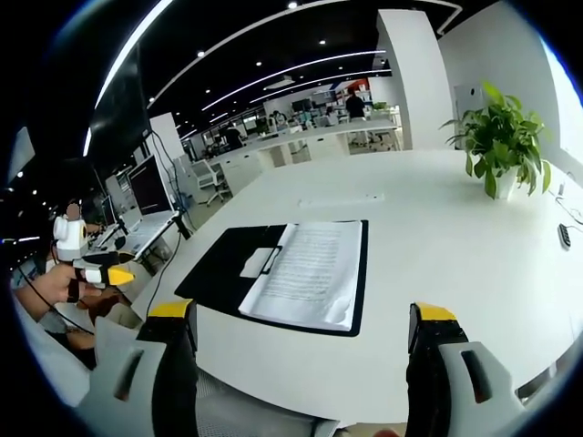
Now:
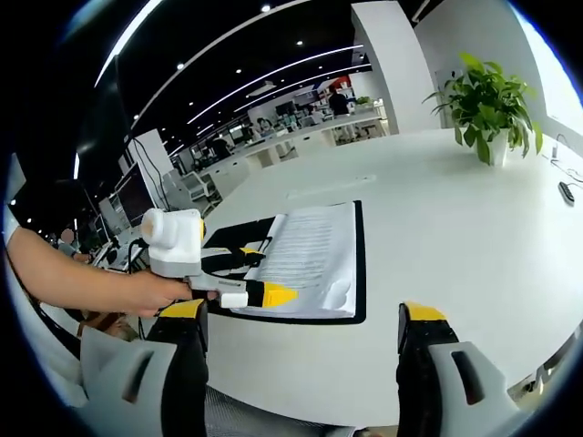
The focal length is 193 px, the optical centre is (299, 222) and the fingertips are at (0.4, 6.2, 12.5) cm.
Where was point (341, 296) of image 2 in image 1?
[341, 313]
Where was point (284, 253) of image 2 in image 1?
[293, 265]
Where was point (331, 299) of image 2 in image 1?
[332, 314]
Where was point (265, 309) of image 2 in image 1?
[272, 315]
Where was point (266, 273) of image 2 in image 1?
[275, 282]
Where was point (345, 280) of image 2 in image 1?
[346, 299]
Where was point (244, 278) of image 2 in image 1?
[254, 283]
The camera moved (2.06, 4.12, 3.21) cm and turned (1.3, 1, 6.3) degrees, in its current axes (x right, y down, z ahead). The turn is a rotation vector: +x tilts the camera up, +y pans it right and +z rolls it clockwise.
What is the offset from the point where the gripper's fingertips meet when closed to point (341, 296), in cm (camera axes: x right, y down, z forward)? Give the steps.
In image 1: (341, 313)
Lens distortion: too large to triangulate
Estimated depth ≈ 24.7 cm
Right of the camera ≈ 5.7 cm
Down from the camera ≈ 10.1 cm
From the fingertips = (right, down, depth) − fingertips = (5.7, 10.1, 24.7) − (0.4, 6.2, 12.5) = (5.3, 3.9, 12.2) cm
Between the fingers? no
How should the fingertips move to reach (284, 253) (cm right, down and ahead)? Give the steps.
In image 1: (293, 265)
Lens distortion: small
Corrected for the turn = (293, 265) rotated by (-1.3, -1, -6.3) degrees = (295, 270)
Shift in y = 270 − 253 = 17 px
Pixels from centre = 270 − 222 = 48 px
Depth = (focal length × move down − pixels from centre × move ahead) ÷ shift = (193 × 4.12 − 48 × 3.21) ÷ 17 = (795.16 − 154.08) ÷ 17 = 641.08 ÷ 17 = 37.7 cm
Right of the camera = (x − centre x) × depth ÷ focal length = (284 − 299) × 37.7 ÷ 193 = -2.9 cm
Down from the camera = (y − centre y) × depth ÷ focal length = (253 − 222) × 37.7 ÷ 193 = 6.1 cm
From the fingertips = (right, down, depth) − fingertips = (-2.9, 6.1, 37.7) − (0.4, 6.2, 12.5) = (-3.3, -0.1, 25.2) cm
Between the fingers? no
